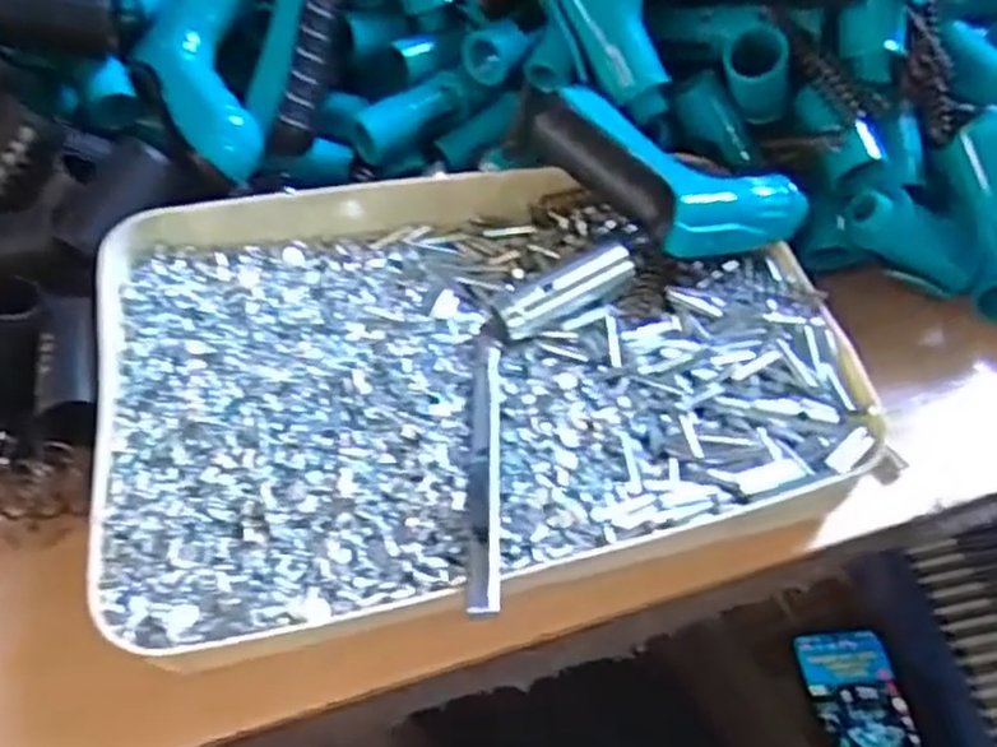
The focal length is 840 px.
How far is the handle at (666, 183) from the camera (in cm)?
41.4
